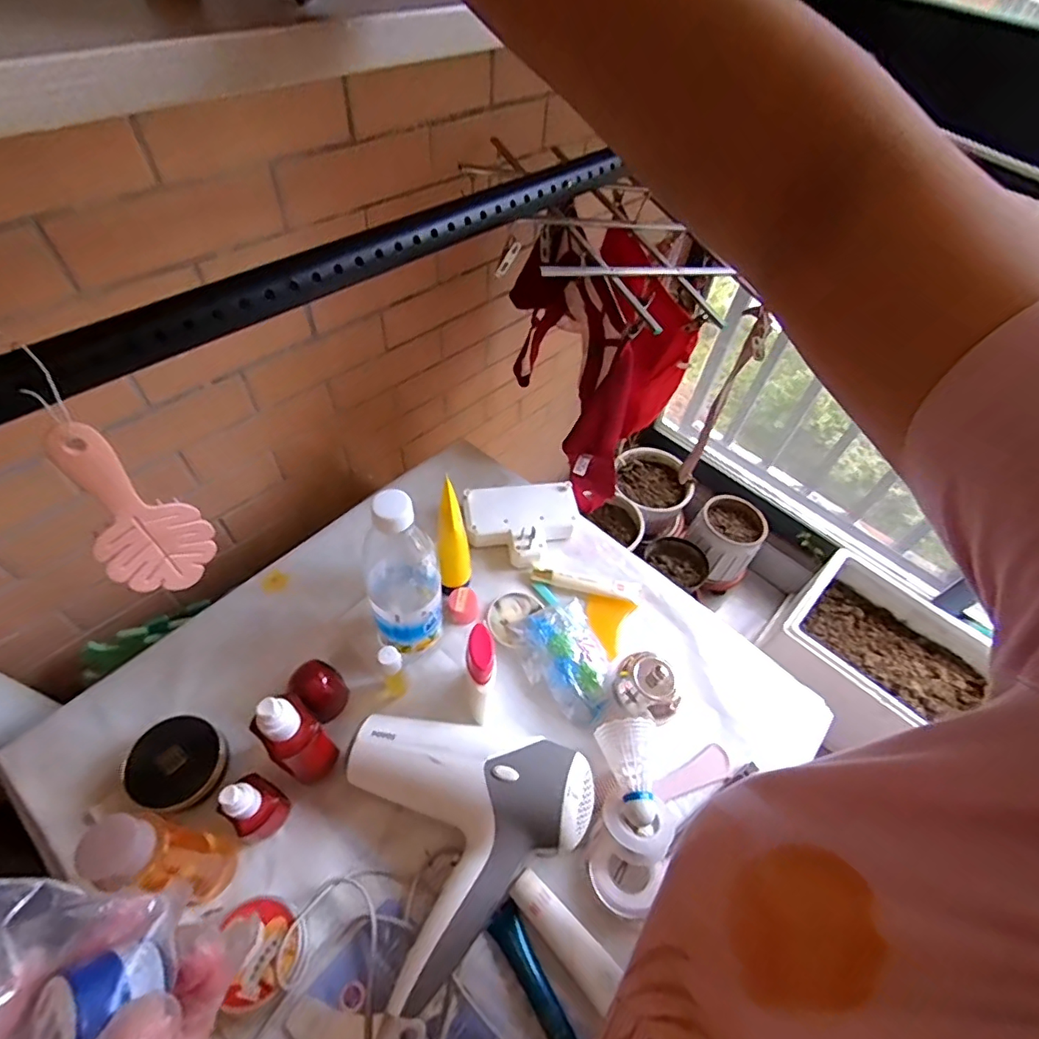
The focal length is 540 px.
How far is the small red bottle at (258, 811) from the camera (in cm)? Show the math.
Edges: (229, 784), (271, 835)
Actual span ~ 5.3 cm
Span in the image = sqrt((271 - 229)**2 + (835 - 784)**2) = 66 px
Distance = focal length * actual span / span in the image = 540 * 5.3 / 66 = 43.4 cm
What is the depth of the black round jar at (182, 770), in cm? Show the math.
Edges: (123, 765), (227, 765)
Actual span ~ 9.1 cm
Span in the image = 227 - 123 = 104 px
Distance = focal length * actual span / span in the image = 540 * 9.1 / 104 = 47.2 cm
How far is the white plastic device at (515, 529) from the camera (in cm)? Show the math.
Edges: (465, 517), (581, 517)
Actual span ~ 14.0 cm
Span in the image = 581 - 465 = 116 px
Distance = focal length * actual span / span in the image = 540 * 14.0 / 116 = 65.2 cm
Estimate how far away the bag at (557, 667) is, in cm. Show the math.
Edges: (537, 608), (597, 723)
Actual span ~ 13.3 cm
Span in the image = sqrt((597 - 537)**2 + (723 - 608)**2) = 130 px
Distance = focal length * actual span / span in the image = 540 * 13.3 / 130 = 55.2 cm
